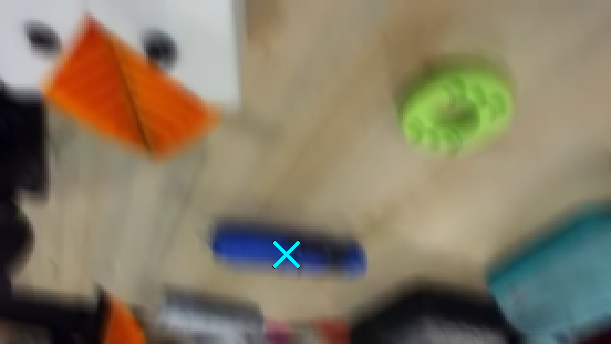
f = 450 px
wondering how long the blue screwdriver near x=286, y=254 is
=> Best guess, 21.0 cm.
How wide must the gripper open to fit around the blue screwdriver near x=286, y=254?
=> That'd be about 4.5 cm.
